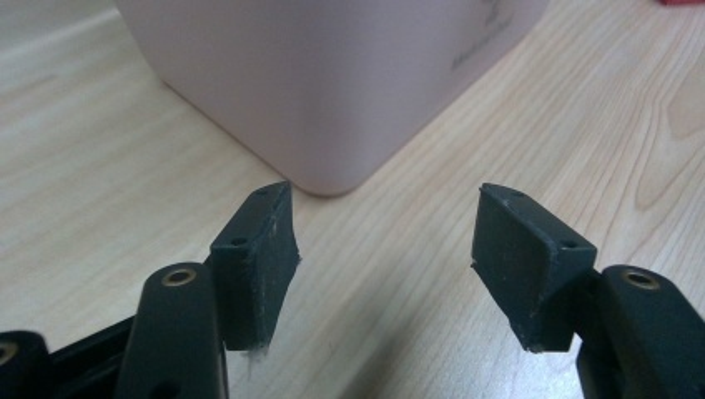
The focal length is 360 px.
From this vantage point, how far off is the point at x=494, y=197? No need to be exact. Answer: 9 cm
Depth reading at the point at x=586, y=145? No need to be exact. Answer: 18 cm
Is the gap between the camera and the point at x=253, y=325 smaller than 5.4 cm? Yes or no? Answer: no
Determine whether the point at x=512, y=301 is located at a distance greater than 5.2 cm from the camera. Yes or no? Answer: yes
How far back from the lens is the point at x=353, y=325? No need to be exact. Answer: 13 cm
Given 4 cm, is the point at x=496, y=295 nearer the camera than that? Yes or no? Answer: no
